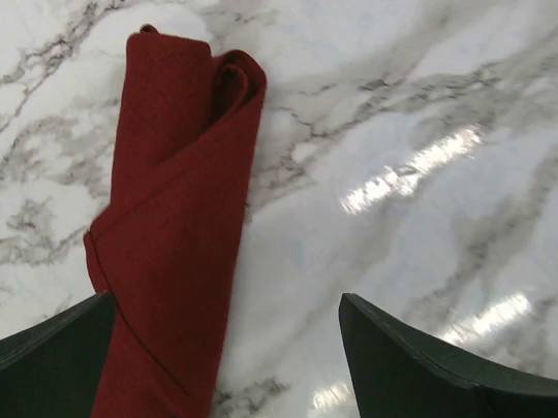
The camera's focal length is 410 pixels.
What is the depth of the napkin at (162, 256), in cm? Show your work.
Actual size ≈ 8.2 cm
Edge pixels: (84, 244), (233, 268)
Size in the image = sqrt((233 - 84)^2 + (268 - 244)^2) = 151 px
Distance = focal length * actual size / size in the image = 410 * 8.2 / 151 = 22.3 cm
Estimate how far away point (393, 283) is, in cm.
22.8
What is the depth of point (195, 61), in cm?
19.8
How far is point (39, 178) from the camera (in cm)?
25.7
